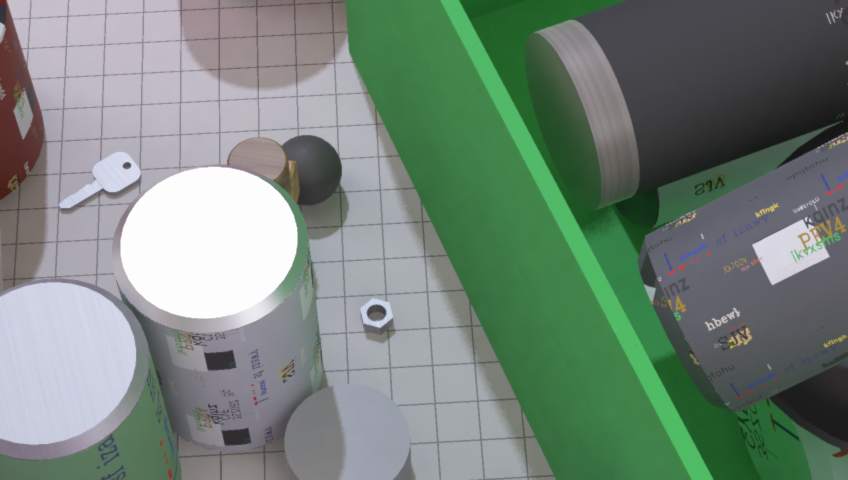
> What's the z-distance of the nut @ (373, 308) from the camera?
~82.6 cm
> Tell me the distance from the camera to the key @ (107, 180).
~86.1 cm
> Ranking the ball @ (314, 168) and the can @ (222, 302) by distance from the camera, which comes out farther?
the ball
